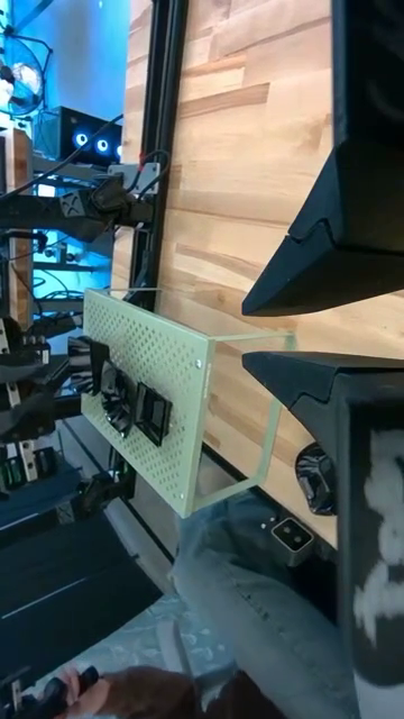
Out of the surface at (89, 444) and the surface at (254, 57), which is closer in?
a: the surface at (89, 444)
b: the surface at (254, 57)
b: the surface at (254, 57)
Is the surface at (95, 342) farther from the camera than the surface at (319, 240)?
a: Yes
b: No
a: Yes
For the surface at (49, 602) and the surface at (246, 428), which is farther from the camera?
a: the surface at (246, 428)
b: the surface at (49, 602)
b: the surface at (49, 602)
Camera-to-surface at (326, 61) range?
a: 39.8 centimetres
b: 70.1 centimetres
a: 39.8 centimetres
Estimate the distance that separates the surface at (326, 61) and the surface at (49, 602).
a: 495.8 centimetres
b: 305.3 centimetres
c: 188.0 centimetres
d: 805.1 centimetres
b: 305.3 centimetres
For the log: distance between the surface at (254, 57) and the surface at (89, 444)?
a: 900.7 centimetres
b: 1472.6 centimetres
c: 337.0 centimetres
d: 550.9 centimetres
c: 337.0 centimetres
